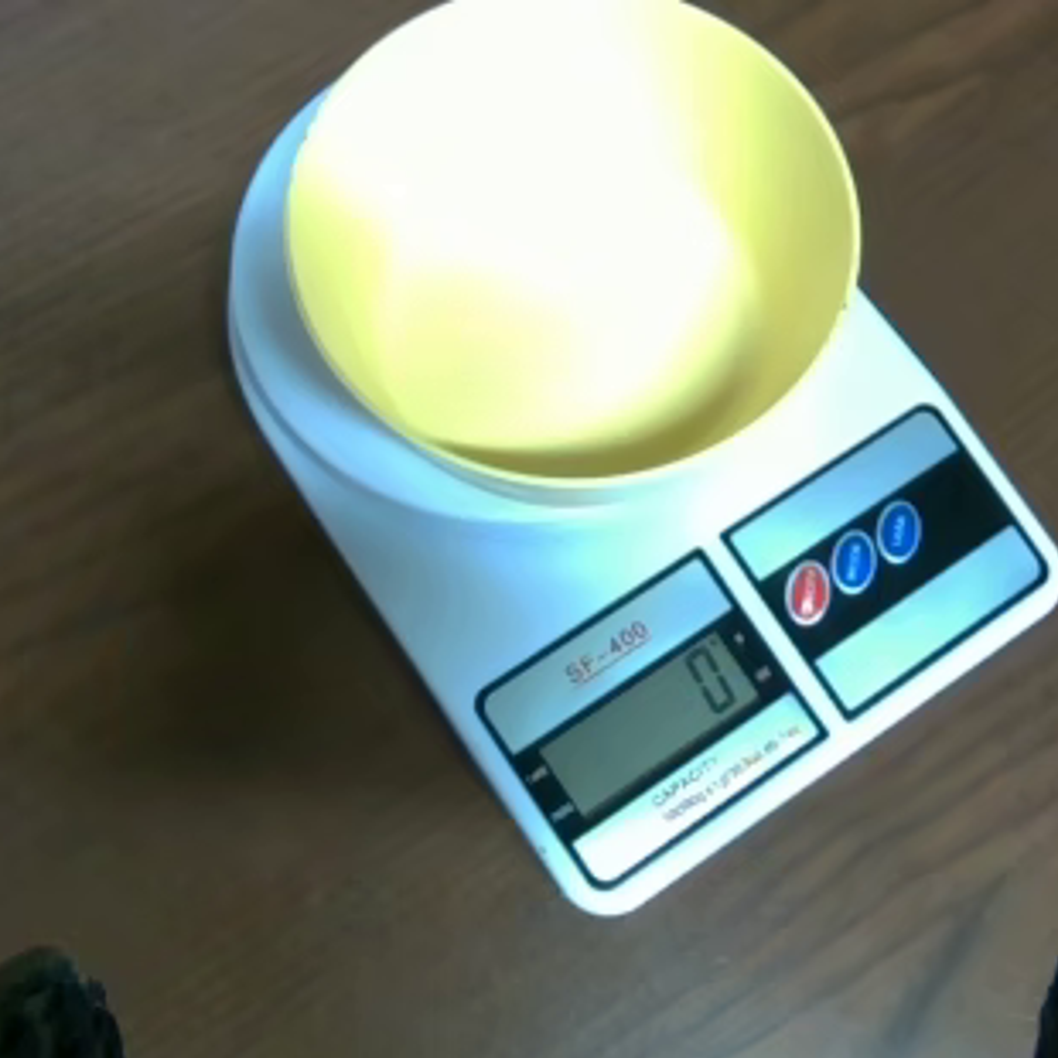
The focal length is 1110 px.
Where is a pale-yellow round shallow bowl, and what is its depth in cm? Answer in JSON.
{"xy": [554, 237], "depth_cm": 27.5}
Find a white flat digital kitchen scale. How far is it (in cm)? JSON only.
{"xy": [401, 561], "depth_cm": 26.9}
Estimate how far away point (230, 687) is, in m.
0.28
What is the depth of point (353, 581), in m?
0.29
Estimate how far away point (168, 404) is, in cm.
30.5
